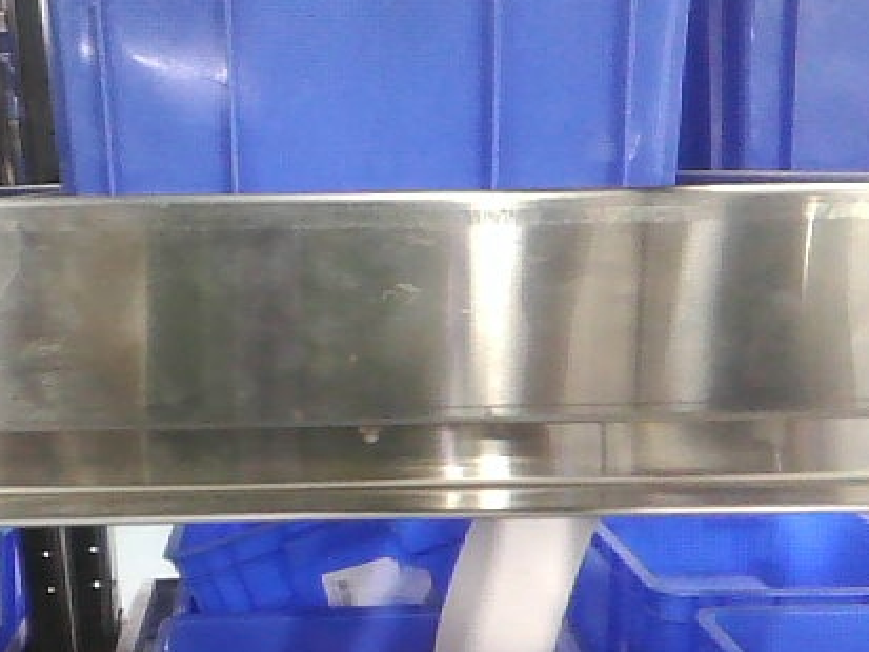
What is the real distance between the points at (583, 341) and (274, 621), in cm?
69.7
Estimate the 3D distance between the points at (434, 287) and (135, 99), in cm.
31.1
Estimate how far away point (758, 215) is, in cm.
30.0
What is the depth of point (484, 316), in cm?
30.4
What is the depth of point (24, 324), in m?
0.30
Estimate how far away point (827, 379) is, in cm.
31.1
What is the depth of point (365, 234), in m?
0.30
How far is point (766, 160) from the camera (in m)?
0.68
